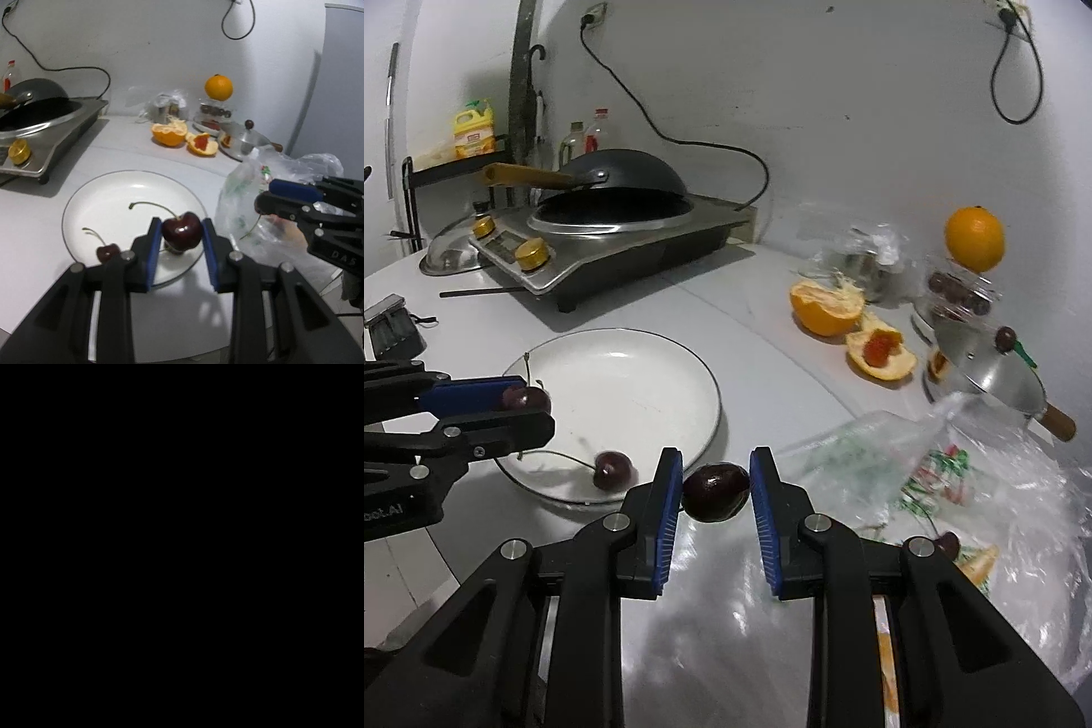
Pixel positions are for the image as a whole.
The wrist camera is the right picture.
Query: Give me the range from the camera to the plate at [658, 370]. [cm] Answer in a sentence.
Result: Its depth is about 30.2cm.
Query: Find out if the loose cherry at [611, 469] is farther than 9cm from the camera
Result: yes
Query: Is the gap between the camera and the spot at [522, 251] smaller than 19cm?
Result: no
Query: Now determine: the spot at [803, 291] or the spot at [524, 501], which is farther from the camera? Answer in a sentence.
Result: My answer is the spot at [803, 291].
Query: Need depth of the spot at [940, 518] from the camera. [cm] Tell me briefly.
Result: Depth: 22.1cm.
